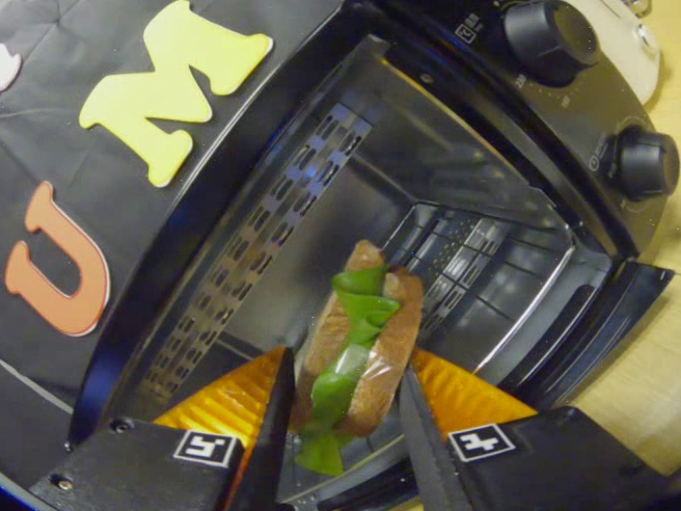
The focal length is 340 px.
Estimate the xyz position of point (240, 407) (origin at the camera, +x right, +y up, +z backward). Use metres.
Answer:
(-0.030, -0.055, -0.092)

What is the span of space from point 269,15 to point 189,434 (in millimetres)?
666

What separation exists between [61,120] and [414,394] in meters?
0.759

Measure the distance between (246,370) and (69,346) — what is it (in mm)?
598

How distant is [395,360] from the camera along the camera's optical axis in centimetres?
11.2

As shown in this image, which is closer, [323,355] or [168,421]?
[168,421]

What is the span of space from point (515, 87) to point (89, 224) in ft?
2.168

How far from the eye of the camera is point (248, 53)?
46.8 cm

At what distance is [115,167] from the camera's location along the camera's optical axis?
48.2 centimetres

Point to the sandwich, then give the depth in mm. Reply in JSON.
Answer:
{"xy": [356, 354], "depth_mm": 112}

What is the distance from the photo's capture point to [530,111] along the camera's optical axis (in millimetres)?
86

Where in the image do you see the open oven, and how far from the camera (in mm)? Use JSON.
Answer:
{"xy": [489, 74], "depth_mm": 81}

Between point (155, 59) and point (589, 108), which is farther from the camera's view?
point (155, 59)

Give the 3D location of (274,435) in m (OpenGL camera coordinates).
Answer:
(-0.017, -0.058, -0.079)

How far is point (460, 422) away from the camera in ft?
0.264

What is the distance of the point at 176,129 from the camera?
0.490 meters

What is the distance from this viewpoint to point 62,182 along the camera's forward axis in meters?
0.467

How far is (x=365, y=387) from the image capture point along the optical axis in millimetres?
109

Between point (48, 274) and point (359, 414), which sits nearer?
point (359, 414)
